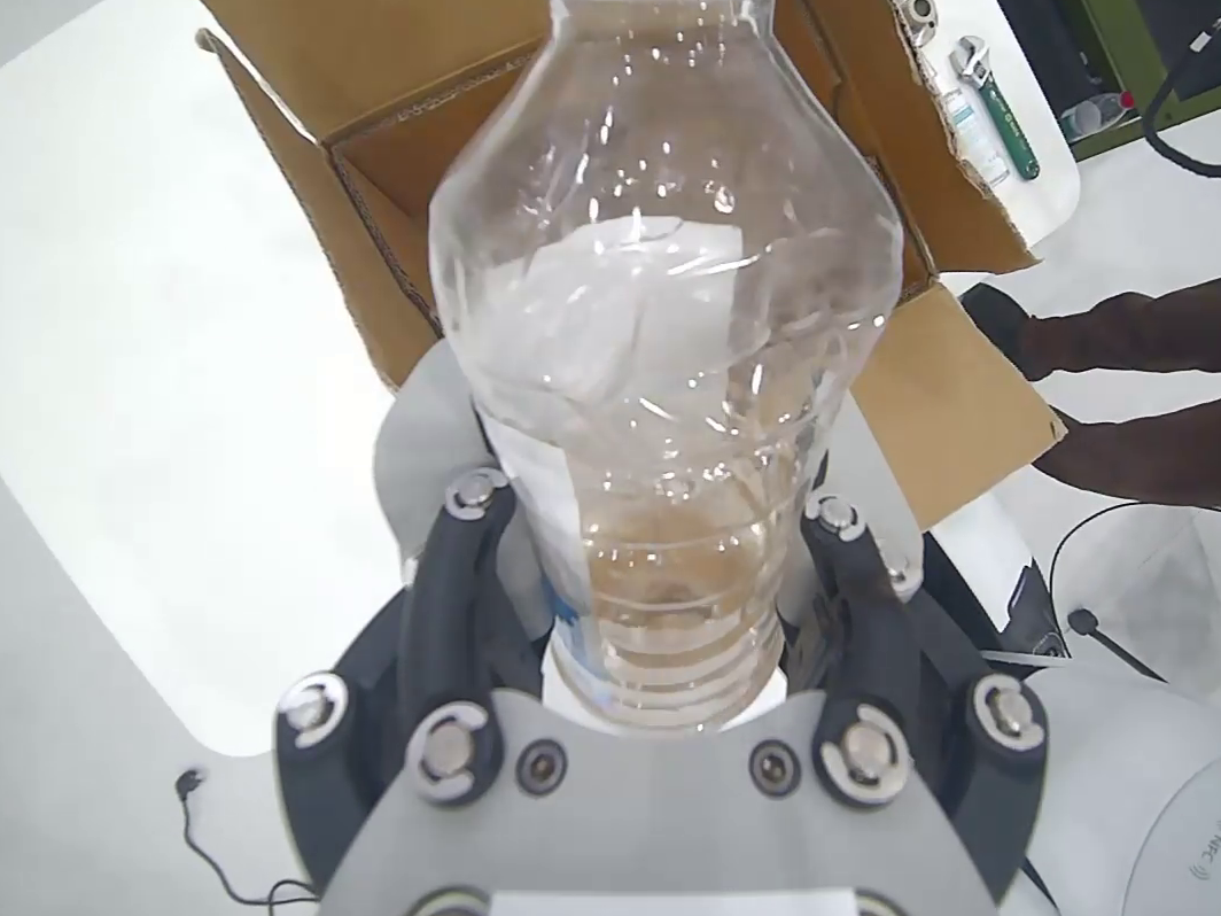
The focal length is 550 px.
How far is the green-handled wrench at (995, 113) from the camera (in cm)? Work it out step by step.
True span ≈ 15.4 cm
Edges: (963, 38), (1024, 179)
Span in the image = √((1024 − 963)² + (179 − 38)²) = 154 px
Depth = focal length × true span ÷ span in the image = 550 × 15.4 ÷ 154 = 55.0 cm
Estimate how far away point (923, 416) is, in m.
0.31
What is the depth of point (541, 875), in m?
0.05
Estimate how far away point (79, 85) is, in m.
0.41
